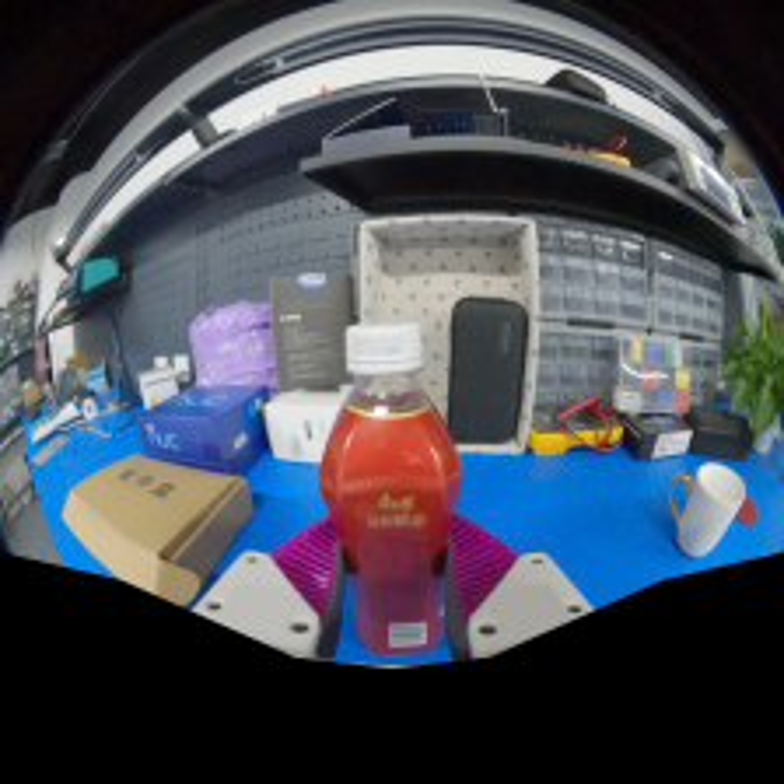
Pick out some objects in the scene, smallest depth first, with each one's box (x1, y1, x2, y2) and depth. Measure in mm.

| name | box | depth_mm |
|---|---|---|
| blue box | [136, 385, 270, 476] | 368 |
| black case | [448, 298, 528, 444] | 403 |
| clear plastic organizer box | [536, 217, 648, 326] | 423 |
| white box | [266, 385, 350, 462] | 445 |
| white box | [357, 214, 539, 455] | 471 |
| gray box | [270, 273, 354, 392] | 484 |
| purple plastic bag | [189, 301, 276, 396] | 512 |
| white box | [136, 368, 178, 410] | 757 |

